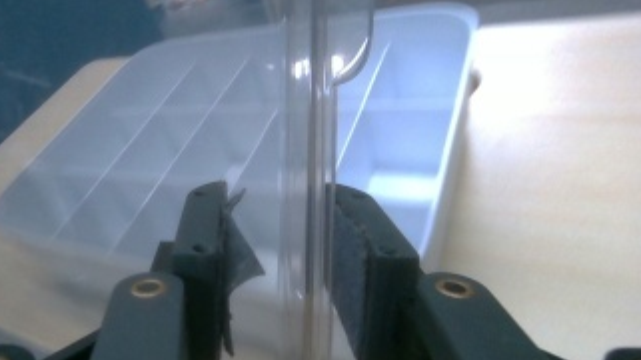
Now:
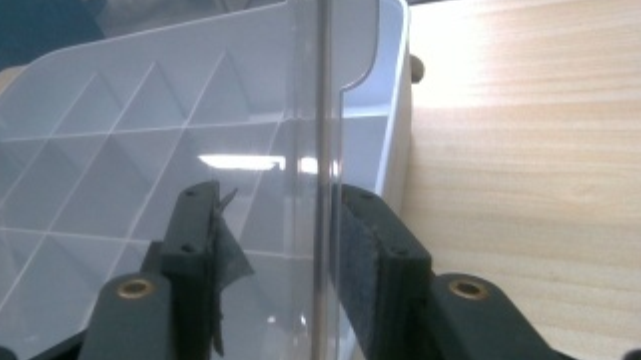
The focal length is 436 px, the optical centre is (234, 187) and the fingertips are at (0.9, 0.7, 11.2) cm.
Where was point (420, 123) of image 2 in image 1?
[479, 130]
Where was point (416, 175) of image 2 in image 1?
[469, 177]
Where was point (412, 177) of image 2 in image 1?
[465, 179]
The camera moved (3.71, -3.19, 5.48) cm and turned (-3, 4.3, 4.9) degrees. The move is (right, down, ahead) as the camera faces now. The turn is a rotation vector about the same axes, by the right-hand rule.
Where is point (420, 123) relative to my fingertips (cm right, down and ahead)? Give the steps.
In image 1: (479, 130)
Lens distortion: small
Without the rotation = (479, 130) rotated by (3, -4.3, -4.9) degrees = (433, 90)
Parallax in y = 90 − 123 = -33 px
Pixels from centre = 90 − 187 = -97 px
Depth = (focal length × move down − pixels from centre × move ahead) ÷ parallax = (436 × (-3.19) − (-97) × 5.48) ÷ (-33) = (-1390.84 − (-531.56)) ÷ (-33) = -859.28 ÷ (-33) = 26.0 cm
Right of the camera = (x − centre x) × depth ÷ focal length = (420 − 234) × 26.0 ÷ 436 = 11.1 cm
Down from the camera = (y − centre y) × depth ÷ focal length = (123 − 187) × 26.0 ÷ 436 = -3.8 cm
From the fingertips = (right, down, depth) − fingertips = (11.1, -3.8, 26.0) − (0.9, 0.7, 11.2) = (10.2, -4.5, 14.8) cm
Between the fingers? no
